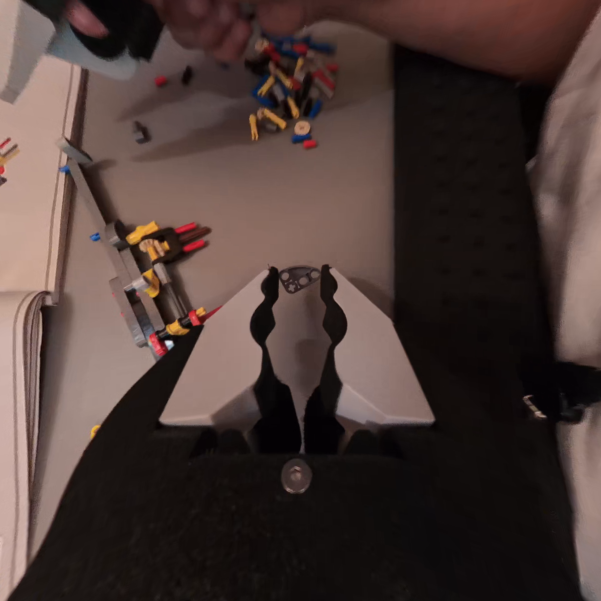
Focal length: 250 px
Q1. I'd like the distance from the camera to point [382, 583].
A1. It's roughly 38 mm from the lens.

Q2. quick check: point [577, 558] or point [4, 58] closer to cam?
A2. I'd say point [4, 58].

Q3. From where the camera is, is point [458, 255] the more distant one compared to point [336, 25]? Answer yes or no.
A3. no

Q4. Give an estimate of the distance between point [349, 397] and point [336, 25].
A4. Roughly 332 mm.

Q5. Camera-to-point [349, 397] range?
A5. 69 mm or so.

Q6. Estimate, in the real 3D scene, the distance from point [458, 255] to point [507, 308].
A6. The distance is about 46 mm.

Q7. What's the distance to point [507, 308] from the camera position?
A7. 166 mm or so.

